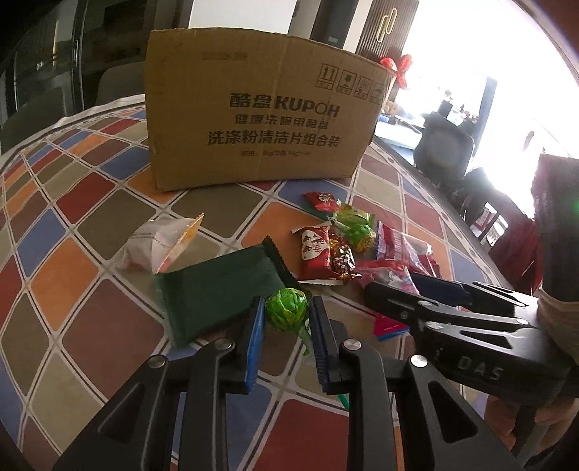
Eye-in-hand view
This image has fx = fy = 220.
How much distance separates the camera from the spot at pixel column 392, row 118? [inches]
84.5in
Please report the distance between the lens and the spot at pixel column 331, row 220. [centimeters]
19.9cm
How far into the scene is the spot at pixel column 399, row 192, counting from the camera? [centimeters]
29.5cm
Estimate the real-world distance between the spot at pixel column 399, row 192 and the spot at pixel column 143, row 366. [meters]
0.346m
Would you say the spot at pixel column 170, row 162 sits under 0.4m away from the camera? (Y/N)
Y
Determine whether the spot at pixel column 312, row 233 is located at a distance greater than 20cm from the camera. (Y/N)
N
